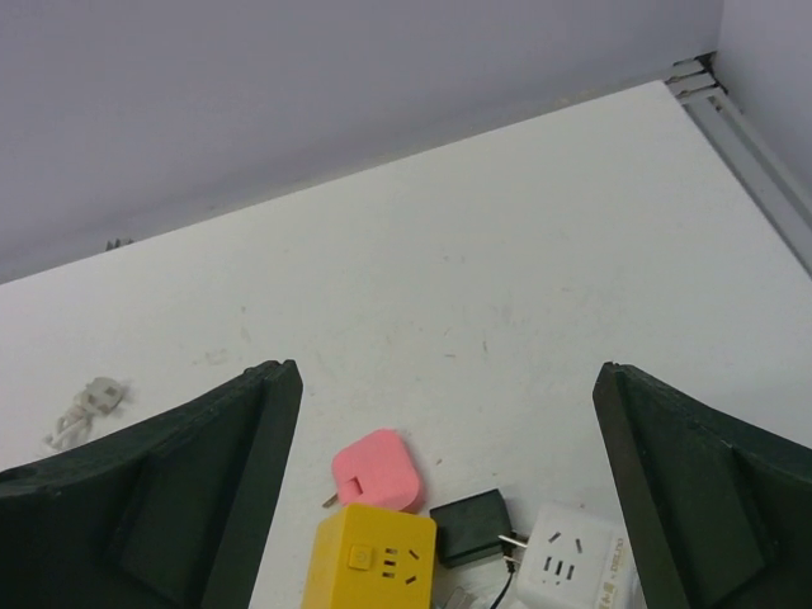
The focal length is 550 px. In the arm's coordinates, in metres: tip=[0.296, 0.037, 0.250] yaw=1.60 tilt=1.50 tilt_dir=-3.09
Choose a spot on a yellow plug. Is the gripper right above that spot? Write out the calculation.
Yellow plug: pixel (372, 557)
Where the gripper would land: (538, 540)
Error right in the picture ~ -0.092 m
Error up in the picture ~ -0.007 m
Picture right, in the arm's axes = (cos(yaw), sin(yaw)) = (cos(1.60), sin(1.60)) = (-0.029, 1.000)
Picture up, in the arm's axes = (-sin(yaw), cos(yaw)) = (-1.000, -0.029)
Move = error right * picture right + error up * picture up = -0.092 * (-0.029, 1.000) + (-0.007) * (-1.000, -0.029) = (0.010, -0.092) m
Goal = tip + move = (0.296, 0.037) + (0.010, -0.092) = (0.306, -0.055) m
Length of the move = sqrt(0.010**2 + (-0.092)**2) = 0.093 m
Lined up (within 0.02 m)? 0.093 >= 0.02, so no
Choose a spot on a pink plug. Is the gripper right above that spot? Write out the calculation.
Pink plug: pixel (376, 476)
Where the gripper would land: (538, 540)
Error right in the picture ~ -0.116 m
Error up in the picture ~ 0.058 m
Picture right, in the arm's axes = (cos(yaw), sin(yaw)) = (cos(1.60), sin(1.60)) = (-0.029, 1.000)
Picture up, in the arm's axes = (-sin(yaw), cos(yaw)) = (-1.000, -0.029)
Move = error right * picture right + error up * picture up = -0.116 * (-0.029, 1.000) + 0.058 * (-1.000, -0.029) = (-0.055, -0.118) m
Goal = tip + move = (0.296, 0.037) + (-0.055, -0.118) = (0.241, -0.081) m
Length of the move = sqrt((-0.055)**2 + (-0.118)**2) = 0.130 m
Lined up (within 0.02 m)? 0.130 >= 0.02, so no
